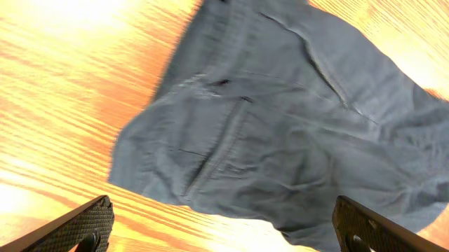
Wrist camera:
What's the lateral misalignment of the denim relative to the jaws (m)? right by 0.070
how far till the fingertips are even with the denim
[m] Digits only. 0.159
